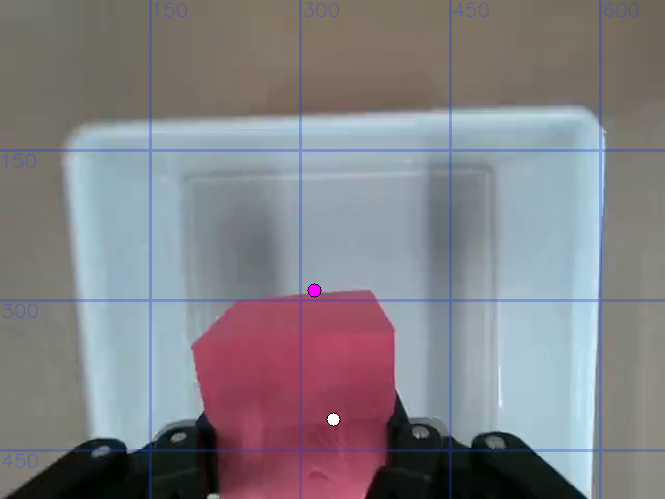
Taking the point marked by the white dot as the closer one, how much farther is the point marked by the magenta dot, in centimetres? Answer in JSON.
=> {"value_cm": 17}
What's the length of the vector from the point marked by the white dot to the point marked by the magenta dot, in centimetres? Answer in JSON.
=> {"value_cm": 17}
